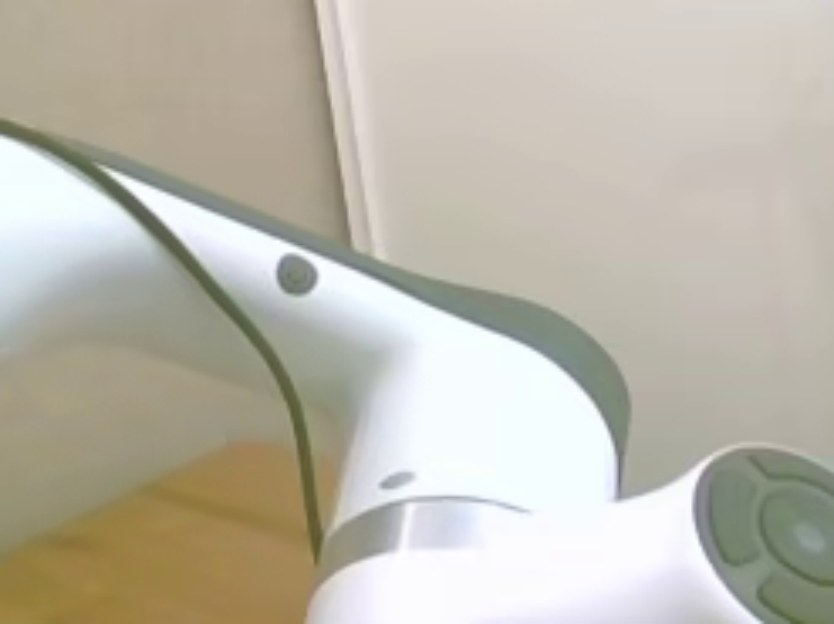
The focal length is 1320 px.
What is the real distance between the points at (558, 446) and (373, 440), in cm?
6.1
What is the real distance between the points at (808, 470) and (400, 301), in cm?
14.5
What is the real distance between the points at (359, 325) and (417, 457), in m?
0.05
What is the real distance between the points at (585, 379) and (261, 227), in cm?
12.0
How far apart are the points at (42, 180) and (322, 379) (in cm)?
12.2
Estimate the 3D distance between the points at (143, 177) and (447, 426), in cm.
12.4
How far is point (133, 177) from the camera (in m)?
0.41
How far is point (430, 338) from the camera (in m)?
0.44
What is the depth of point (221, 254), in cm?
41.9
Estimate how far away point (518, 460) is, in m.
0.41
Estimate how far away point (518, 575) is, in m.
0.37
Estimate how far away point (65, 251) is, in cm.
38.0
